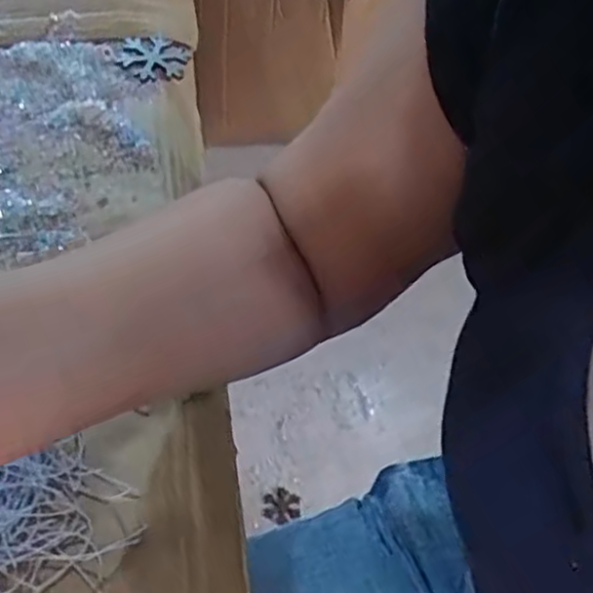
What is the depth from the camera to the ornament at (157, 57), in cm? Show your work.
Edge pixels: (113, 61), (192, 56)
True size parallel to the image plane ≈ 6.1 cm
Size in the image = √((192 − 113)² + (61 − 56)²) = 79 px
Focal length ≈ 730 px
Distance from the camera = focal length × true size / size in the image = 730 × 6.1 / 79 = 56.4 cm
